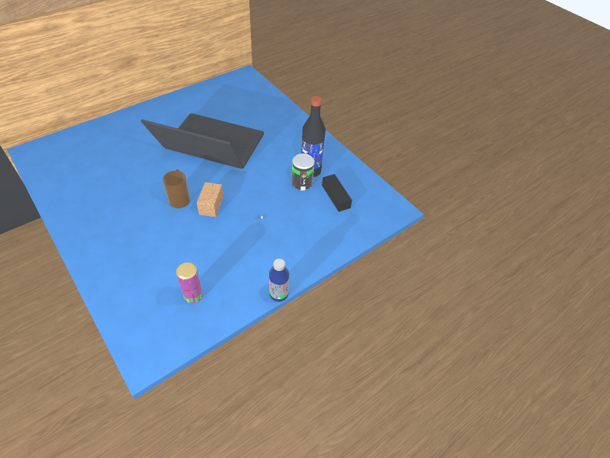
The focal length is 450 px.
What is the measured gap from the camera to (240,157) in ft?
5.359

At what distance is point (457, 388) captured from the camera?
81.73 inches

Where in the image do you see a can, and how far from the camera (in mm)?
(303, 172), 1490 mm

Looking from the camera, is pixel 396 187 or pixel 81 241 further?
pixel 396 187

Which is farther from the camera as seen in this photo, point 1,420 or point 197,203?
point 1,420

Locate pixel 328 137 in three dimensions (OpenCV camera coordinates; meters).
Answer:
(0.090, -0.353, 1.747)

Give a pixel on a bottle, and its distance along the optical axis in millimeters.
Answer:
[278,281], 1201 millimeters

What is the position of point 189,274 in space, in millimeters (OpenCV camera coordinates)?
(-299, 118, 1170)

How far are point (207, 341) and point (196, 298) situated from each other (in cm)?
12.5

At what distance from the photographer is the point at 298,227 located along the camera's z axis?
146.0 cm

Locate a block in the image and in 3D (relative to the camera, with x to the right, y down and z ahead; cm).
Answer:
(336, 192), at (10.6, -12.1, 150.9)

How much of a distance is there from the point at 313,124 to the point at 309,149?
0.092 m

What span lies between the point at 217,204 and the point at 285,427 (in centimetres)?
106.0

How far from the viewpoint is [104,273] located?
1.315 metres

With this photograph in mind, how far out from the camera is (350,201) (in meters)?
1.492

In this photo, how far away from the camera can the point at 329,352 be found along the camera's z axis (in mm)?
2155

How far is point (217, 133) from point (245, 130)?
0.104m

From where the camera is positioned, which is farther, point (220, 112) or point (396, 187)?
point (396, 187)

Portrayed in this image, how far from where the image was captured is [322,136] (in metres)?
1.475

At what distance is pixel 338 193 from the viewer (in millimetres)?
1508
